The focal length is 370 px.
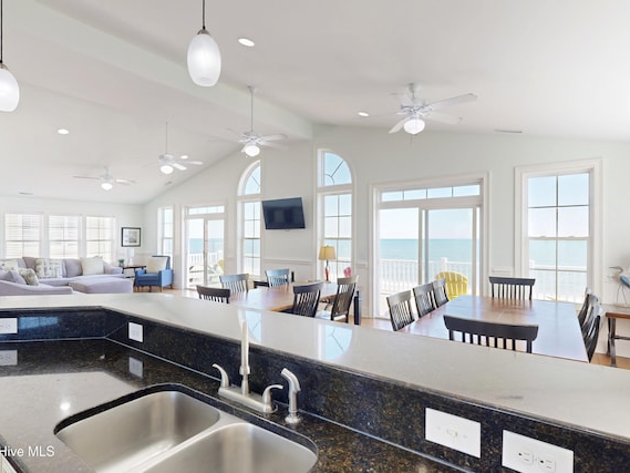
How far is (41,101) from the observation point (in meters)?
5.16

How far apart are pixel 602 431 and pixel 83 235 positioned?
36.2 ft

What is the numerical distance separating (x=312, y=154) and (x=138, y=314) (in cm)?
517

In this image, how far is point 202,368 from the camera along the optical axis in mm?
1380

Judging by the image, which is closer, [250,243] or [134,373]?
[134,373]

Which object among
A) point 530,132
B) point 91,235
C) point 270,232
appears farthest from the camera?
point 91,235

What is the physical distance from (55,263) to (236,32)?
7.86 metres

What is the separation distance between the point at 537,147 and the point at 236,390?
15.3ft

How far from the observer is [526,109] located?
352 cm

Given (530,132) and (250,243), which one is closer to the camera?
(530,132)

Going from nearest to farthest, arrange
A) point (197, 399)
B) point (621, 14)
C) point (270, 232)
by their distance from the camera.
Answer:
point (197, 399) < point (621, 14) < point (270, 232)

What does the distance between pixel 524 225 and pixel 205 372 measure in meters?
4.51

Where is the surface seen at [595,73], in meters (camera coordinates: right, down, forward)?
(1.90, -1.11, 2.54)

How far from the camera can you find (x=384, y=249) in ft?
19.4

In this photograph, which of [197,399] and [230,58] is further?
[230,58]

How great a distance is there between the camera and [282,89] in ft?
14.3

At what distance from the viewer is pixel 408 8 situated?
7.34ft

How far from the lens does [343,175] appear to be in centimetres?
630

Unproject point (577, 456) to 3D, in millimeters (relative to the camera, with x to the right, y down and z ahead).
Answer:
(497, 418, 708)

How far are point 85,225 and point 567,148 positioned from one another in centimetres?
1043

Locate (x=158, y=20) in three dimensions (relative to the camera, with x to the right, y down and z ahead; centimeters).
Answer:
(-130, -179, 302)

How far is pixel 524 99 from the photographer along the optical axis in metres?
3.28

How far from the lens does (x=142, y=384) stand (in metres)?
1.30
